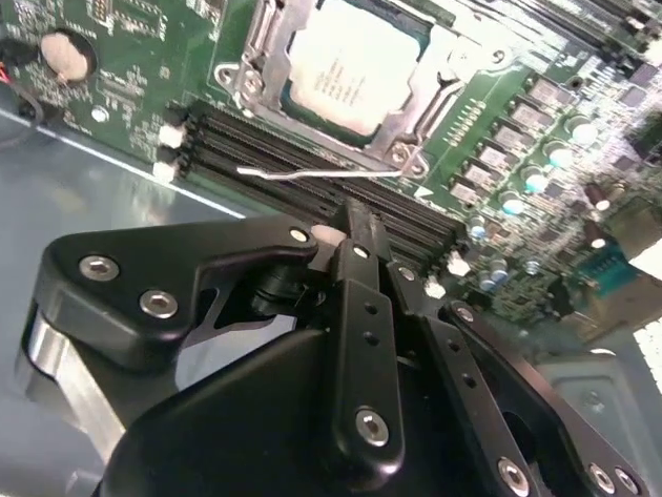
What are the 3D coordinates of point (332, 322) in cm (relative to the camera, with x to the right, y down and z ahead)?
(0.0, 1.6, 8.8)

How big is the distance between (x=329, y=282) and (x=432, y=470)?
0.171 ft

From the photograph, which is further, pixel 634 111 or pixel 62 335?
pixel 634 111

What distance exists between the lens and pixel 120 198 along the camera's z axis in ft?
0.645

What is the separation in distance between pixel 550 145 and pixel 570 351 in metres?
0.106

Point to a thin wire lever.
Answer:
(321,173)

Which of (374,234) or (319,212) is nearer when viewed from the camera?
(374,234)

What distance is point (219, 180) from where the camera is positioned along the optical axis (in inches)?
8.38

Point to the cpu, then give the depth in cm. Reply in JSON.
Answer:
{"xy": [350, 71], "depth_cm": 16.1}

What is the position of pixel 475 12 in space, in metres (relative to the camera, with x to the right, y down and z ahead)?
(0.052, -0.085, 0.147)

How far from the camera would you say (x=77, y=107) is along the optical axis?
0.657 feet

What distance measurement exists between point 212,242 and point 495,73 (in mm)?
132

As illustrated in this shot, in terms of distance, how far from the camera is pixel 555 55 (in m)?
0.154

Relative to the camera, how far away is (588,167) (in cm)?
18.1

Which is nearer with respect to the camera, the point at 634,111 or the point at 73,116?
the point at 634,111

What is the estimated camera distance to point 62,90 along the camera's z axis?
19.5cm

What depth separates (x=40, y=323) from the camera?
69 mm

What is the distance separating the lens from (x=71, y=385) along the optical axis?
0.068 m
